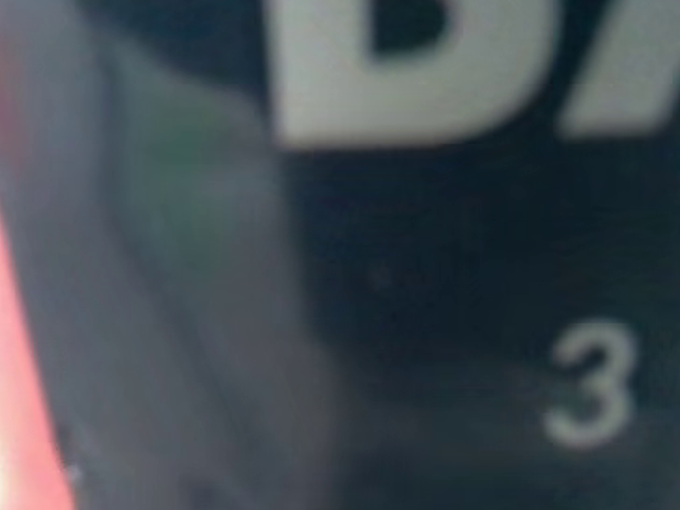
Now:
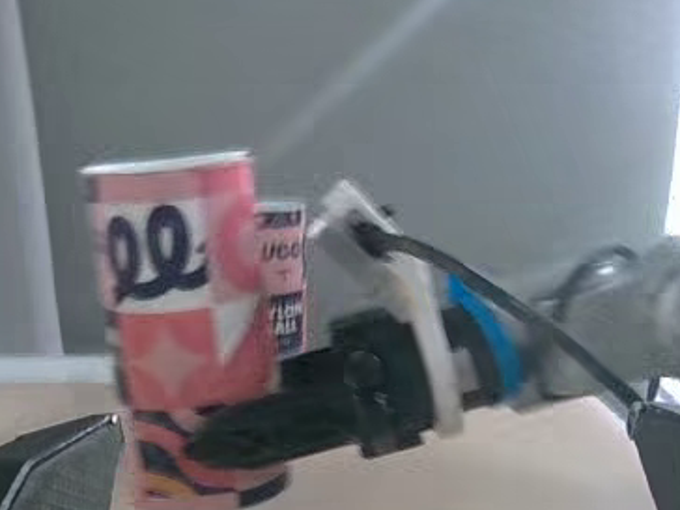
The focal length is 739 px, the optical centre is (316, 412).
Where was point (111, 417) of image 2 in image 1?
moved
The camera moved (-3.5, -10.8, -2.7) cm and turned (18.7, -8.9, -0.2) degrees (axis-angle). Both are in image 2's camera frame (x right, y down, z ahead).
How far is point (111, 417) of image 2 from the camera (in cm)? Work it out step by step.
Match in image 1: it moved, so can't triangulate
Estimated depth ≈ 9.9 cm
